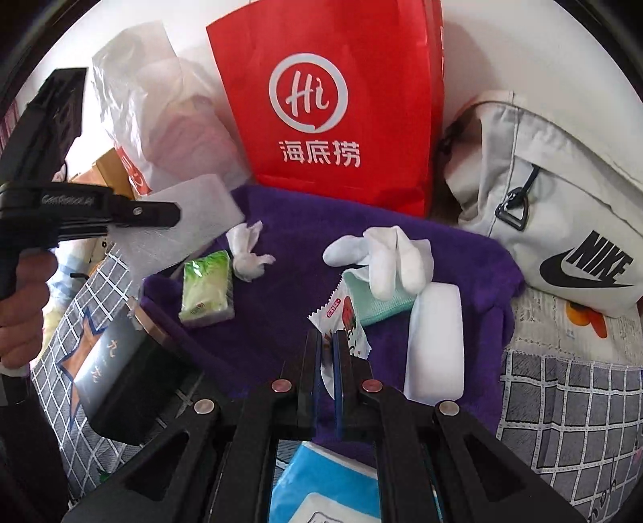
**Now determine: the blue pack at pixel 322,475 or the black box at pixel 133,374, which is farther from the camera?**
The black box

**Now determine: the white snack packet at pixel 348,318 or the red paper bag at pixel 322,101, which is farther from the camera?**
The red paper bag

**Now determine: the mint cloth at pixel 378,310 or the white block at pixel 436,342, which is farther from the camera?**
The mint cloth

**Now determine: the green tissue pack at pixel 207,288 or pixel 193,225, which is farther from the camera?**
The green tissue pack at pixel 207,288

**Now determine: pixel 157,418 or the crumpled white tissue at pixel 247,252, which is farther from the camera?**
The crumpled white tissue at pixel 247,252

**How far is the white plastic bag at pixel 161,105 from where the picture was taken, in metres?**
~0.202 m

